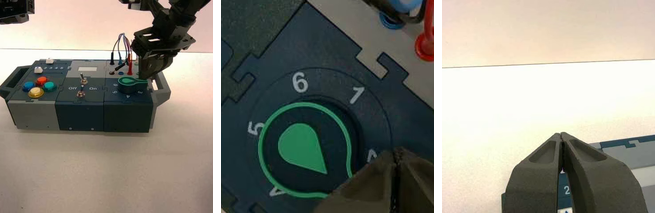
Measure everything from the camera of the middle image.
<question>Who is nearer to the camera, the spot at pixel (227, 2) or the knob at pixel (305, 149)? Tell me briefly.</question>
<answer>The knob at pixel (305, 149) sits closer.</answer>
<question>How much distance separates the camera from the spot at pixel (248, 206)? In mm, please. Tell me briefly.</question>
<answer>About 173 mm.</answer>
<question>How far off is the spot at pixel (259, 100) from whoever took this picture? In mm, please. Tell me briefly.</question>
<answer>Roughly 169 mm.</answer>
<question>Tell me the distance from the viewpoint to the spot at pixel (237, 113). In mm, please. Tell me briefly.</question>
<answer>172 mm.</answer>
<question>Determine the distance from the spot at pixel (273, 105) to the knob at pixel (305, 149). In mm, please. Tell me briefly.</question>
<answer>I get 34 mm.</answer>
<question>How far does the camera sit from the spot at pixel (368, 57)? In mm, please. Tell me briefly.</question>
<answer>I'd estimate 154 mm.</answer>
